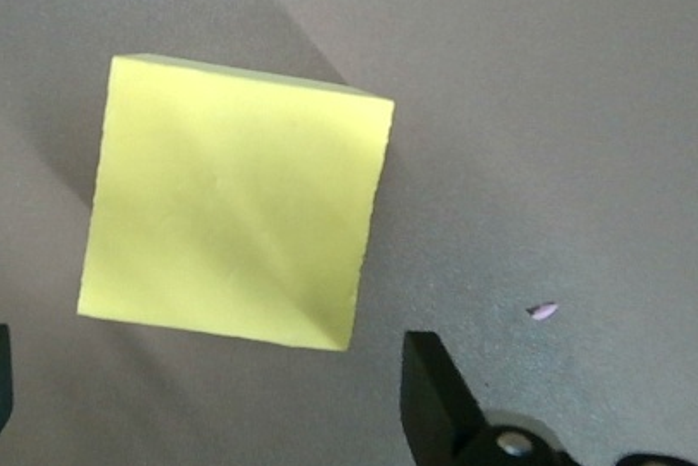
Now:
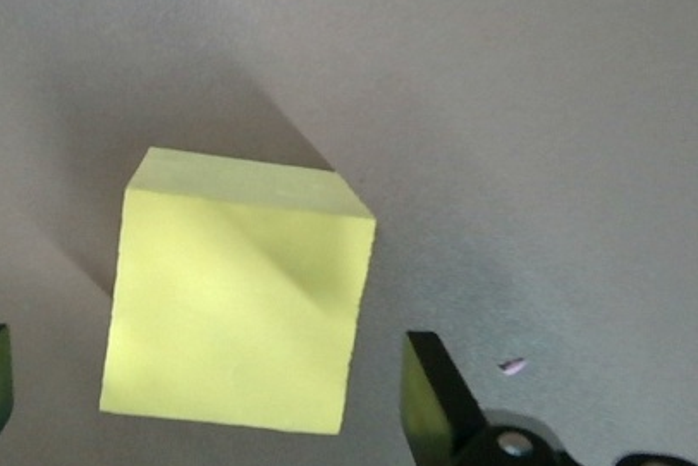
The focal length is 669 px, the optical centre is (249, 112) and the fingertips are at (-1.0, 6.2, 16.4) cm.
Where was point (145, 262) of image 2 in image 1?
[131, 142]
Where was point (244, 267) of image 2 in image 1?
[244, 152]
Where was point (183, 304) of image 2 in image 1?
[174, 193]
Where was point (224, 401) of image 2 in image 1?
[219, 309]
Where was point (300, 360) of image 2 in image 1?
[305, 265]
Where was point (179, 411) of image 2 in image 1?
[168, 318]
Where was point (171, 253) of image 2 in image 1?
[161, 133]
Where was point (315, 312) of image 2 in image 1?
[323, 207]
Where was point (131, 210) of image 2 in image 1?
[118, 81]
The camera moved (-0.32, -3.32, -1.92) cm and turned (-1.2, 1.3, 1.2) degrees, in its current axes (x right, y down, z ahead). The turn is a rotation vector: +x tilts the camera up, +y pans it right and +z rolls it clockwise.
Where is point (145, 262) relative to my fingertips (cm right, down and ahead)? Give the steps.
Same point in image 1: (131, 142)
Lens distortion: small
Corrected for the turn = (131, 142) rotated by (1.2, -1.3, -1.2) degrees = (116, 131)
Disparity in y = 131 - 262 = -131 px
Pixels from centre = 131 - 112 = 19 px
Depth = (focal length * move down - pixels from centre * move ahead) / disparity = (669 * (-3.32) - 19 * (-1.92)) / (-131) = (-2221.08 - (-36.48)) / (-131) = -2184.6 / (-131) = 16.7 cm
Right of the camera = (x - centre x) * depth / focal length = (145 - 249) * 16.7 / 669 = -2.6 cm
Down from the camera = (y - centre y) * depth / focal length = (262 - 112) * 16.7 / 669 = 3.7 cm
From the fingertips = (right, down, depth) - fingertips = (-2.6, 3.7, 16.7) - (-1.0, 6.2, 16.4) = (-1.6, -2.5, 0.3) cm
Would closing now pinch that exact spot? no
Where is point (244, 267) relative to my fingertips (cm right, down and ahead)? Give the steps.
Same point in image 1: (244, 152)
Lens distortion: small
Corrected for the turn = (244, 152) rotated by (1.2, -1.3, -1.2) degrees = (230, 138)
Disparity in y = 138 - 267 = -129 px
Pixels from centre = 138 - 112 = 26 px
Depth = (focal length * move down - pixels from centre * move ahead) / disparity = (669 * (-3.32) - 26 * (-1.92)) / (-129) = (-2221.08 - (-49.92)) / (-129) = -2171.16 / (-129) = 16.8 cm
Right of the camera = (x - centre x) * depth / focal length = (244 - 249) * 16.8 / 669 = -0.1 cm
Down from the camera = (y - centre y) * depth / focal length = (267 - 112) * 16.8 / 669 = 3.9 cm
From the fingertips = (right, down, depth) - fingertips = (-0.1, 3.9, 16.8) - (-1.0, 6.2, 16.4) = (0.9, -2.3, 0.4) cm
Would closing now pinch that exact spot? no
